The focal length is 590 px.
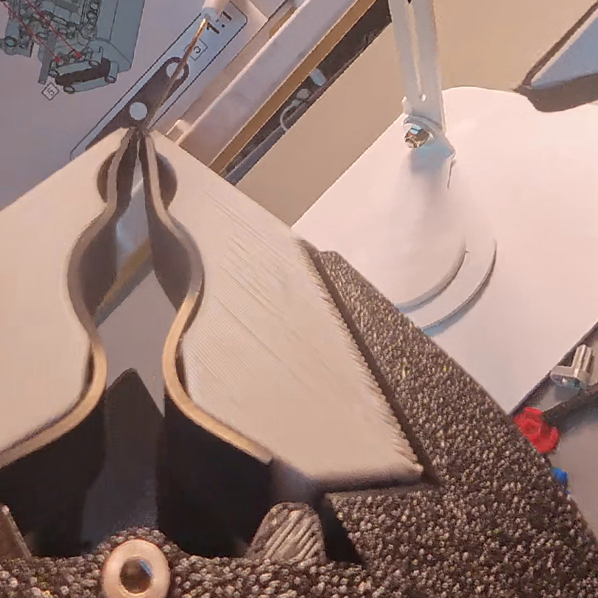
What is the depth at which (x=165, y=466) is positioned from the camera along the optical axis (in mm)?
321

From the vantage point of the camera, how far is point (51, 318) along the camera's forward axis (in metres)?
0.079

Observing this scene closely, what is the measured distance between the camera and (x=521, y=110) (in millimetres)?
335

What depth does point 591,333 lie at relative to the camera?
26.0cm
